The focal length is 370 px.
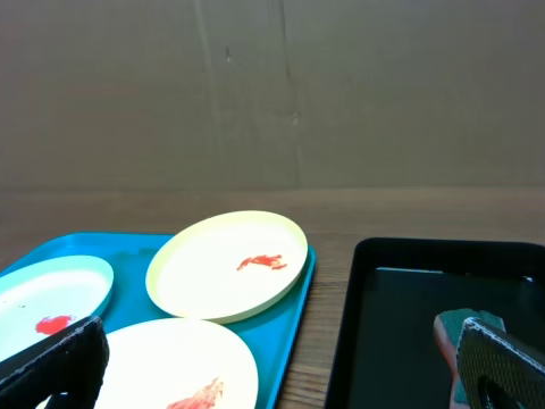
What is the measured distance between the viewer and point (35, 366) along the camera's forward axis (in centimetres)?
7.0

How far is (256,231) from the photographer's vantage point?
1.584 ft

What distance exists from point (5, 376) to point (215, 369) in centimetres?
26.5

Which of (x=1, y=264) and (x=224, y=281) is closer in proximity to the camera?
(x=224, y=281)

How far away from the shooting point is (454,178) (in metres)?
0.574

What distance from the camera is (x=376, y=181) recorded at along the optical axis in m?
0.613

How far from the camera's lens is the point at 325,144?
0.613 m

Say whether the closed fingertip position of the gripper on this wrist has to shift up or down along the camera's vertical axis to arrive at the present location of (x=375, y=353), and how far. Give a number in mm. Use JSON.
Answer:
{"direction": "down", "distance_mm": 89}

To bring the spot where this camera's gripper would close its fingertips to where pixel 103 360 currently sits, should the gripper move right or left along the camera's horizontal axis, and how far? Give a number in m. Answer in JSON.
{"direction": "left", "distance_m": 0.045}

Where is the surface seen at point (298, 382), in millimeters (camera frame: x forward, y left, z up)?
(295, -21, -143)

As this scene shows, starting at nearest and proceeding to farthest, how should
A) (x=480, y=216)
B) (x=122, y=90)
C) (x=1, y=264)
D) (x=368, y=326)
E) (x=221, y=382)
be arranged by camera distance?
(x=221, y=382), (x=368, y=326), (x=480, y=216), (x=1, y=264), (x=122, y=90)

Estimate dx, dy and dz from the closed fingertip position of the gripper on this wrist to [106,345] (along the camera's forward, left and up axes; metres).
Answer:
(0.002, 0.045, -0.003)

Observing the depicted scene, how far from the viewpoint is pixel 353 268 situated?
1.161 ft

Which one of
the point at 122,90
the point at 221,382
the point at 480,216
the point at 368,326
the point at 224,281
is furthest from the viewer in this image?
the point at 122,90

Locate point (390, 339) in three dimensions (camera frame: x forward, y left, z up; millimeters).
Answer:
(314, -101, -116)

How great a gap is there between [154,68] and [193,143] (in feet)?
0.471

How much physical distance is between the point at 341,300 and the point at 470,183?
0.337 metres

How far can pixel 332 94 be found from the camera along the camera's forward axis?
0.576m

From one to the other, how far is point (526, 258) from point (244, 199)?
1.383 feet

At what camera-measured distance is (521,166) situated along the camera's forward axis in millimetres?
539

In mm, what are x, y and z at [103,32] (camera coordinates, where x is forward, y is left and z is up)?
(644, 294, 301)

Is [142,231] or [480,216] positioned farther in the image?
[142,231]

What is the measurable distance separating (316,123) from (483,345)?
1.789ft

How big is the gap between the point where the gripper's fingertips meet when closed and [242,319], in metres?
0.281

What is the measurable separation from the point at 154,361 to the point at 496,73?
1.811ft

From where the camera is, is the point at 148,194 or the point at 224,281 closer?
the point at 224,281

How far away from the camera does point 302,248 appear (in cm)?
42.5
